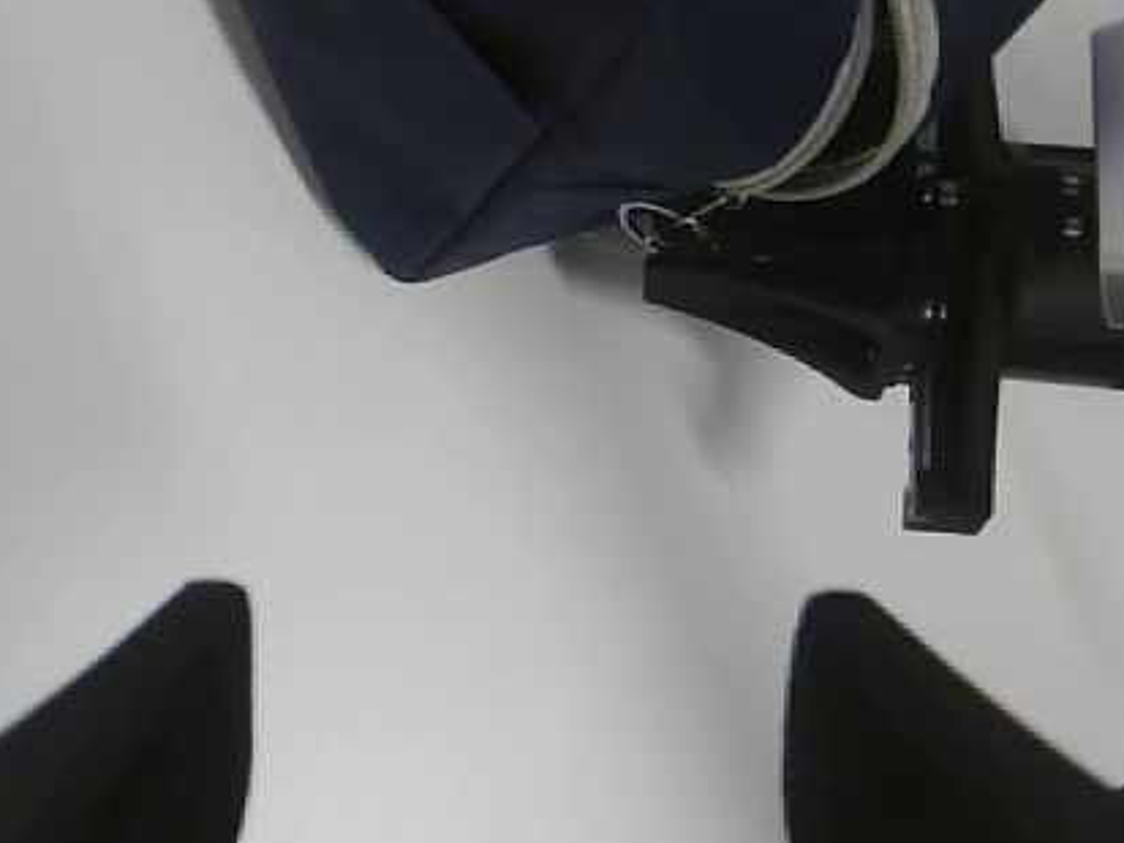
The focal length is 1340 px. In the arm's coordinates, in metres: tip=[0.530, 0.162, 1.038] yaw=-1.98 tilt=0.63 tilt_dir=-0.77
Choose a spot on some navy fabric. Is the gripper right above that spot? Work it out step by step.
Navy fabric: pixel (581, 12)
Spot straight below the gripper: (282, 690)
Gap right in the picture ≈ 0.039 m
Gap up in the picture ≈ 0.132 m
Picture right, in the arm's axes = (cos(yaw), sin(yaw)) = (cos(-1.98), sin(-1.98)) = (-0.398, -0.917)
Picture up, in the arm's axes = (-sin(yaw), cos(yaw)) = (0.917, -0.398)
Move = gap right * picture right + gap up * picture up = 0.039 * (-0.398, -0.917) + 0.132 * (0.917, -0.398) = (0.106, -0.088) m
New position = tip + move = (0.530, 0.162) + (0.106, -0.088) = (0.636, 0.074) m
Length of the move = sqrt(0.106^2 + (-0.088)^2) = 0.138 m
Lined up (within 0.02 m)? 0.138 >= 0.02, so no
